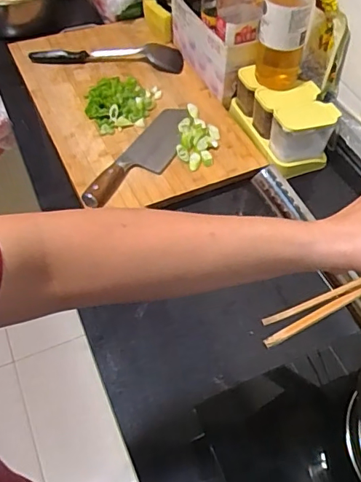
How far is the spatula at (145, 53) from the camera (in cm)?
106.4
